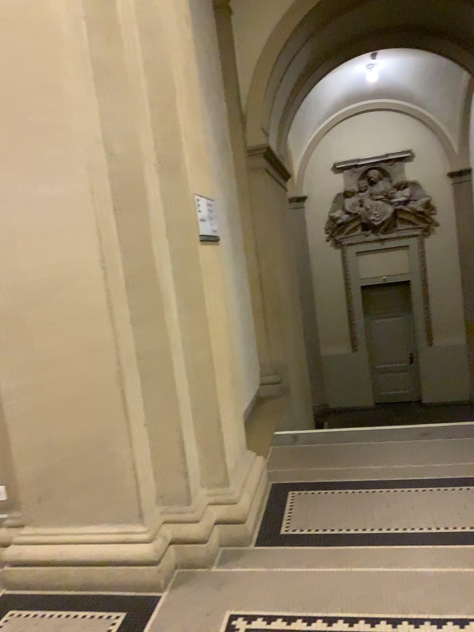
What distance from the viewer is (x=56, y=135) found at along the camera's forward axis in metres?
2.32

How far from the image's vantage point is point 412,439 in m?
3.75

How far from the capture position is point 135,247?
2.54m

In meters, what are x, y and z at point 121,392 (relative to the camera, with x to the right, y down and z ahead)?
(-0.53, 0.39, 2.44)

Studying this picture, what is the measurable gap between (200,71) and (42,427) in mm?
3404

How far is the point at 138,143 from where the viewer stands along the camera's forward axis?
2496 millimetres

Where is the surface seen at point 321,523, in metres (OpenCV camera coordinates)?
(0.45, 1.14, 2.79)

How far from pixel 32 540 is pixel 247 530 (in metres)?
1.08

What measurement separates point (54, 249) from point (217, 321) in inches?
37.6

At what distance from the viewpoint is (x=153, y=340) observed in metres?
2.56

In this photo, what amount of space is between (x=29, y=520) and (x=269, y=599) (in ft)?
4.00

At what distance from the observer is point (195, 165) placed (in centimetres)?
292

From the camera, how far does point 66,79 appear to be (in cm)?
231

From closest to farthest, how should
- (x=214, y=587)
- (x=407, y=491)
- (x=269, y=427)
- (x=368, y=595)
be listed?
(x=368, y=595), (x=214, y=587), (x=407, y=491), (x=269, y=427)

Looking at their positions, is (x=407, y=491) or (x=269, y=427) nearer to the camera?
(x=407, y=491)

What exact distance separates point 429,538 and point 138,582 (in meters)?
1.39

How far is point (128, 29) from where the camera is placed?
2422 millimetres

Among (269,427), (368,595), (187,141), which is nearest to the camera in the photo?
(368,595)

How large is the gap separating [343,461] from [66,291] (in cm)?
219

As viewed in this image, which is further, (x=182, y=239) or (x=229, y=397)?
(x=229, y=397)

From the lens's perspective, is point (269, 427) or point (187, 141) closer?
point (187, 141)

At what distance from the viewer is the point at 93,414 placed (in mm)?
2445

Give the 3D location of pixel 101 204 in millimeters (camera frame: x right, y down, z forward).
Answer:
(-617, -477, 2402)
